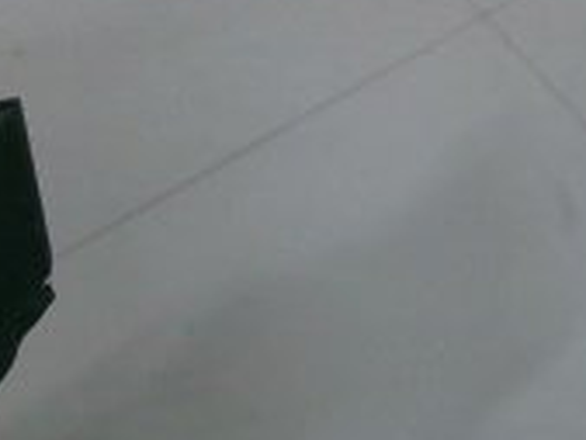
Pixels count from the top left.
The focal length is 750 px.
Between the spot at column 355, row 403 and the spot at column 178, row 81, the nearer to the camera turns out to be the spot at column 355, row 403.
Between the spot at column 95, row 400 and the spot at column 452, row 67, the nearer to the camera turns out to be the spot at column 95, row 400.
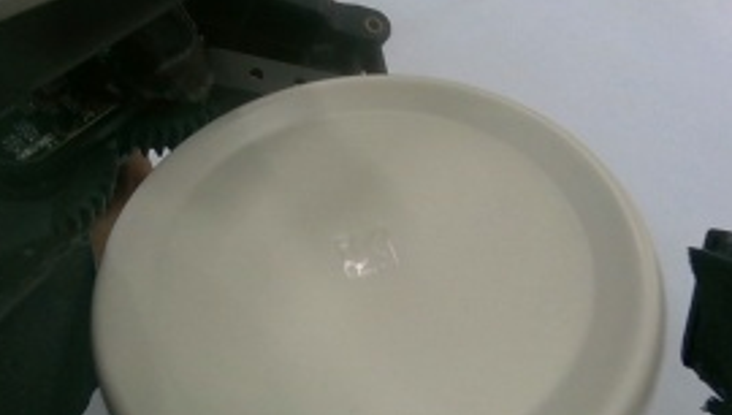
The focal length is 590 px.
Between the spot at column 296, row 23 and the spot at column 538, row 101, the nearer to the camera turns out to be the spot at column 296, row 23.
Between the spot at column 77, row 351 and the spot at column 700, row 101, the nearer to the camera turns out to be the spot at column 77, row 351.
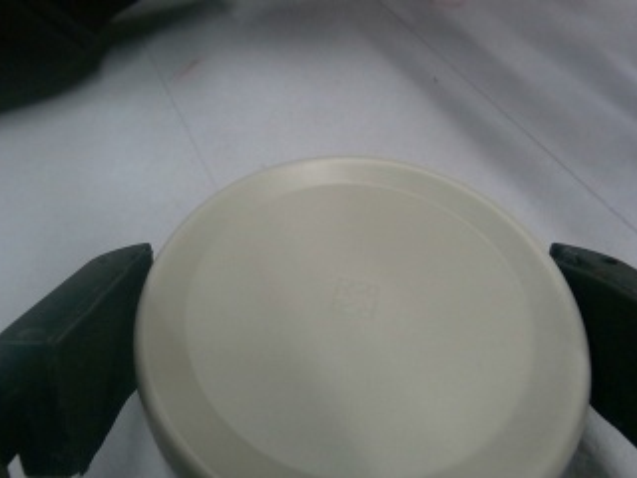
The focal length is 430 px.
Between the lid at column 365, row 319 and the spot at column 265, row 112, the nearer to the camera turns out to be the lid at column 365, row 319.
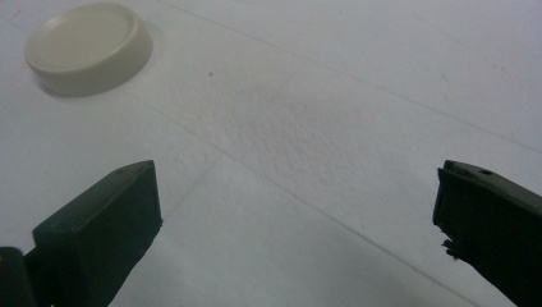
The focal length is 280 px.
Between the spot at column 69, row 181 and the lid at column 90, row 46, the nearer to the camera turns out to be the spot at column 69, row 181.
